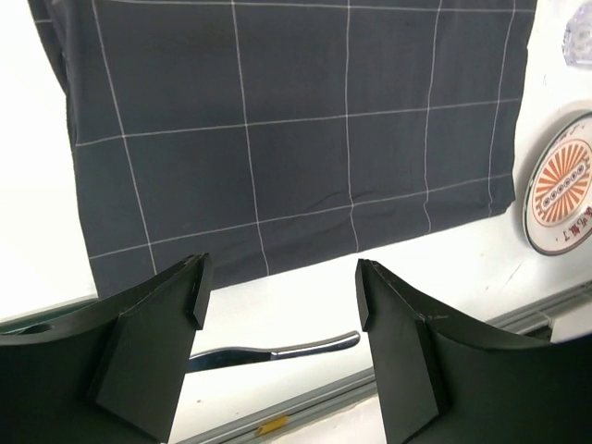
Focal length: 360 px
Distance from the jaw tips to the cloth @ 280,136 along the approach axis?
18.2 centimeters

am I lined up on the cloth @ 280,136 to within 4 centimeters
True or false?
False

